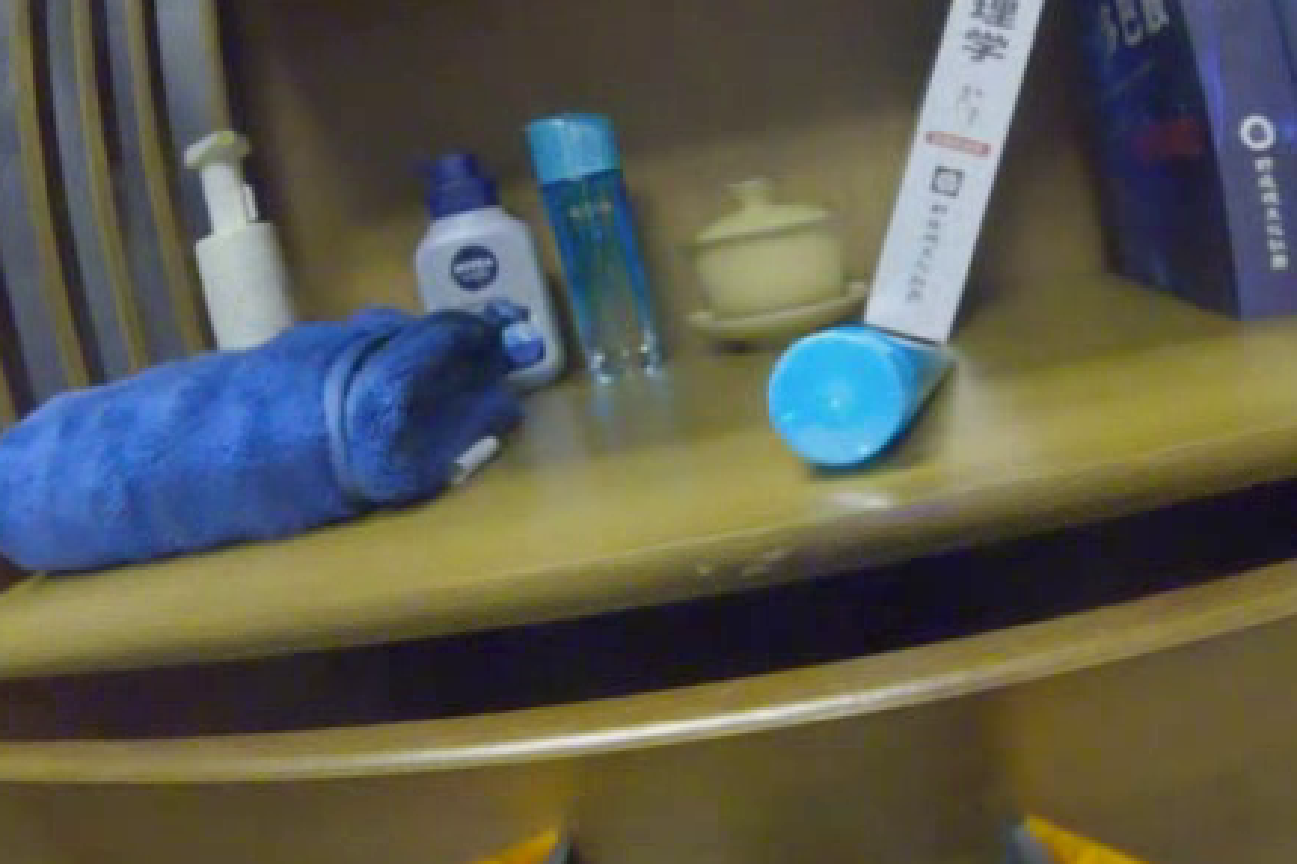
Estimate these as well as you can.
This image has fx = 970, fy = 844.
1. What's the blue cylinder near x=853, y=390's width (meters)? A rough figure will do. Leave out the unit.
0.03
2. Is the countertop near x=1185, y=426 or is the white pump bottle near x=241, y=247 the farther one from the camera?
white pump bottle
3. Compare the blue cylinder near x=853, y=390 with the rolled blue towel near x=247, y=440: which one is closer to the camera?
blue cylinder
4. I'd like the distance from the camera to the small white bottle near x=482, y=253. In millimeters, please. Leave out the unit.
440
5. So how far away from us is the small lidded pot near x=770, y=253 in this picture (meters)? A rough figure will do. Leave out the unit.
0.41
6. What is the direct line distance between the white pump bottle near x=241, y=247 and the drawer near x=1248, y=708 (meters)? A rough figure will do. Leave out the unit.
0.47
